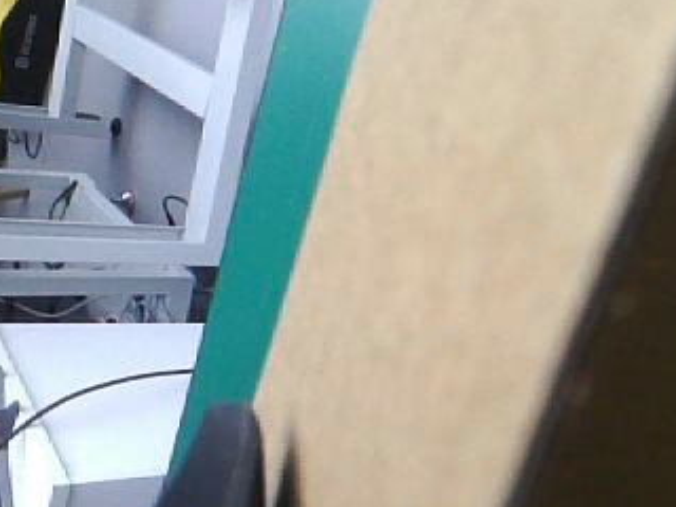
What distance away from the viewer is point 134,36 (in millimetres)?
2518

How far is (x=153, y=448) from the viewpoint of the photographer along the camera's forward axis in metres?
1.485

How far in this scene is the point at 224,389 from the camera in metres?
0.594

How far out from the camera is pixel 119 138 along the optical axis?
2770mm

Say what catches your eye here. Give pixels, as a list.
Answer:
- board (501, 174)

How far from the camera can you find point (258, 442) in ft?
0.348

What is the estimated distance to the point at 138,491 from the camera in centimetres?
143.1

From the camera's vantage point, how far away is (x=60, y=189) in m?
2.817

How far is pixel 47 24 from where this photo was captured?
3049 mm
